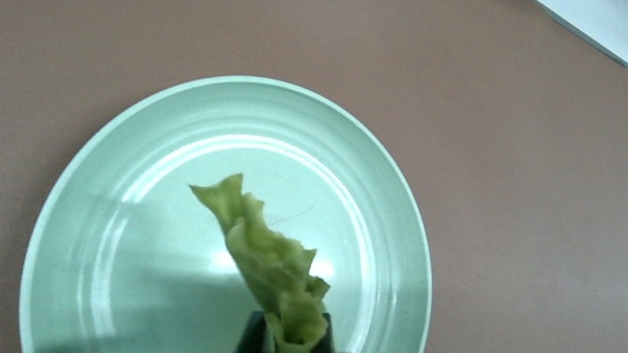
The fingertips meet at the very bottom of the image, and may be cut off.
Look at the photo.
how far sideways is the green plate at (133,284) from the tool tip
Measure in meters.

Left 0.069 m.

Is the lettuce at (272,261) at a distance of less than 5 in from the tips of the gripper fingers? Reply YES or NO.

YES.

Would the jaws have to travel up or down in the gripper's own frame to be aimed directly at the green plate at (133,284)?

Up.

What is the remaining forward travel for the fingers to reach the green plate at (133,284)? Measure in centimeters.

Approximately 1.1 cm.

